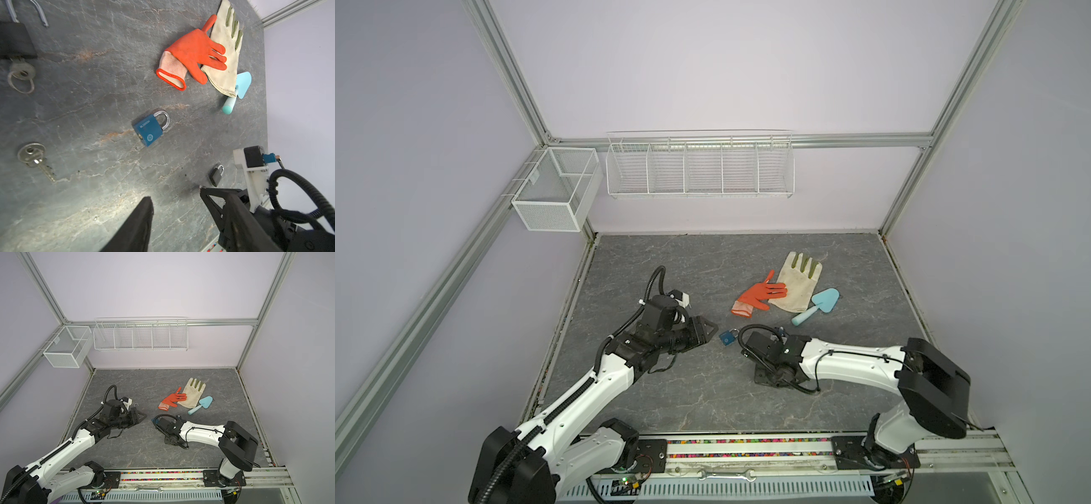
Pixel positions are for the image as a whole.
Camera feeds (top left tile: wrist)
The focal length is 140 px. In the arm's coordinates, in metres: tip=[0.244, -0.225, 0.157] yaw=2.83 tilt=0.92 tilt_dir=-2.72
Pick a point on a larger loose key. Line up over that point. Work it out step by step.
Larger loose key: pixel (31, 154)
Where the gripper would land: (112, 171)
Gap right in the picture ≈ -0.077 m
Gap up in the picture ≈ 0.028 m
Picture right, in the arm's axes = (cos(yaw), sin(yaw)) = (cos(2.83), sin(2.83)) = (-0.952, 0.307)
Picture up, in the arm's axes = (-sin(yaw), cos(yaw)) = (-0.307, -0.952)
Move = gap right × picture right + gap up × picture up = -0.077 × (-0.952, 0.307) + 0.028 × (-0.307, -0.952) = (0.065, -0.050) m
Target = tip + move = (0.244, -0.225) + (0.065, -0.050) = (0.309, -0.275) m
Length of the move = √(0.065² + (-0.050)²) = 0.082 m
Lined up before moving (within 0.02 m)? 0.082 ≥ 0.02, so no
